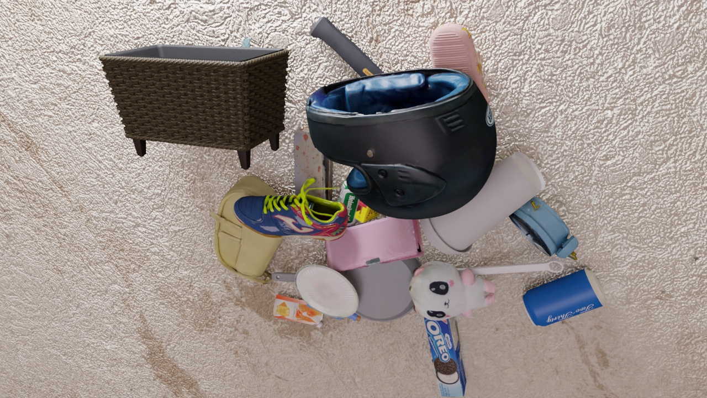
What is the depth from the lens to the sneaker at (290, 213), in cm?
104.2
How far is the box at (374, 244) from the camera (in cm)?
105.0
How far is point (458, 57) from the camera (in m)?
0.88
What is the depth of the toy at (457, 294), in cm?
106.5
